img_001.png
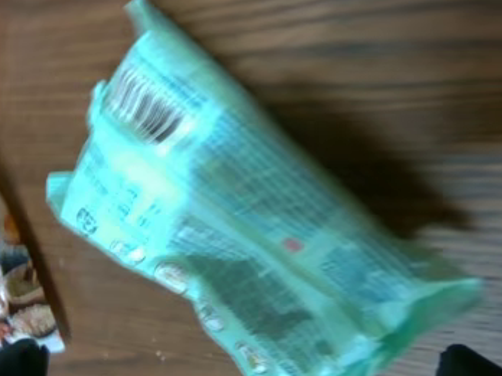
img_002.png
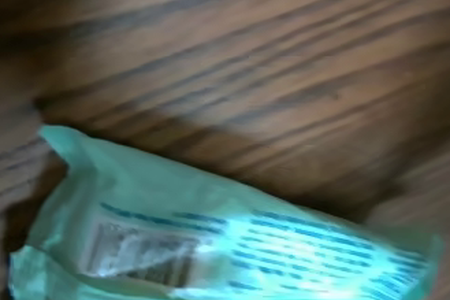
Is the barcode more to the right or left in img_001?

left

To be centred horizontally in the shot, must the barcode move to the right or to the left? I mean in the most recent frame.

right

